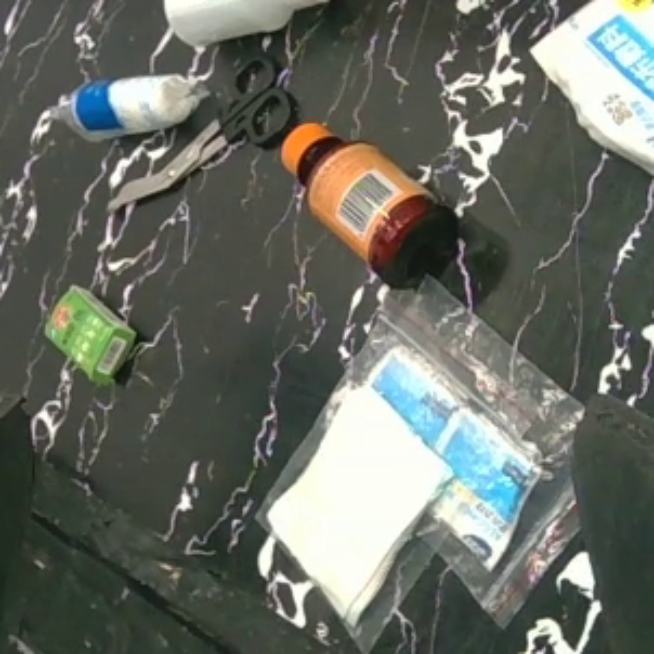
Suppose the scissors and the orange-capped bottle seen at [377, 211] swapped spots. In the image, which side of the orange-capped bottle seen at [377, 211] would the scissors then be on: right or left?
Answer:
Right
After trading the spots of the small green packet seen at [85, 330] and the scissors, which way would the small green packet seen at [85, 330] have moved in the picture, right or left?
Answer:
Right
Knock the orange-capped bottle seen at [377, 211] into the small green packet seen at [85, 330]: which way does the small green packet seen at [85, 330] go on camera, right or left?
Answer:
Left
